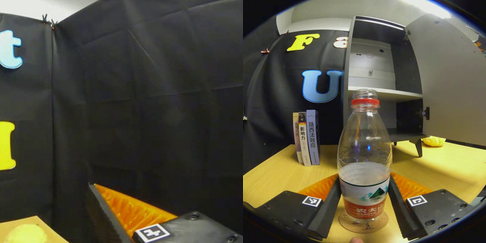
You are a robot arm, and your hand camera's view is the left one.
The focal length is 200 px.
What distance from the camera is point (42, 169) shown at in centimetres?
105.9

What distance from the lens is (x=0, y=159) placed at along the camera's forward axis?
857 mm

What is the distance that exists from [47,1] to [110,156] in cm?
124.6

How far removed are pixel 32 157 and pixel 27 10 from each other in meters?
1.055

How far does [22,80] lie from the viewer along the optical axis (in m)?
0.923

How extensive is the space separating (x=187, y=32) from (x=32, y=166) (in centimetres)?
105.7

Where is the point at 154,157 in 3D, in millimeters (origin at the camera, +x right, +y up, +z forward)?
(135, -153, 749)

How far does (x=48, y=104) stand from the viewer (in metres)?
1.065

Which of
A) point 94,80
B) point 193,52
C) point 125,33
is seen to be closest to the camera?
point 193,52

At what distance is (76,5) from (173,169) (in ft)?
4.919

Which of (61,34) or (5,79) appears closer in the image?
(5,79)

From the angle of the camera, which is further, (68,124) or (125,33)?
(68,124)

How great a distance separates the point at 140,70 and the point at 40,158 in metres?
0.768

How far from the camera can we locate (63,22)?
970 mm

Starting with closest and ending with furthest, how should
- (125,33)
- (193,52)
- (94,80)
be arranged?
(193,52), (125,33), (94,80)

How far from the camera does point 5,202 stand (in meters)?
0.888

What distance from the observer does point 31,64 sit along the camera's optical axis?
957 millimetres

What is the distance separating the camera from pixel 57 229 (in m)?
1.138

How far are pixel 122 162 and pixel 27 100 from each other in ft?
2.024

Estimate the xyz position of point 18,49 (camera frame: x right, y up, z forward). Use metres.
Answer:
(-0.538, 0.449, 0.886)

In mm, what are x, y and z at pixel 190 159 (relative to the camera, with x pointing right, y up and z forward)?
(257, -149, 665)

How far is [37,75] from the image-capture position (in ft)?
3.259
